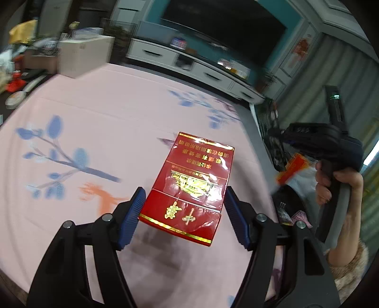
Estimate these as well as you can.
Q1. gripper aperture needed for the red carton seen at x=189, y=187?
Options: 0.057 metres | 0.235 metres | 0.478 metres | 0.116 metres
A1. 0.057 metres

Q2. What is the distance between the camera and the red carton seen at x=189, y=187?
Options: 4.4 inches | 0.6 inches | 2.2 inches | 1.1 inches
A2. 4.4 inches

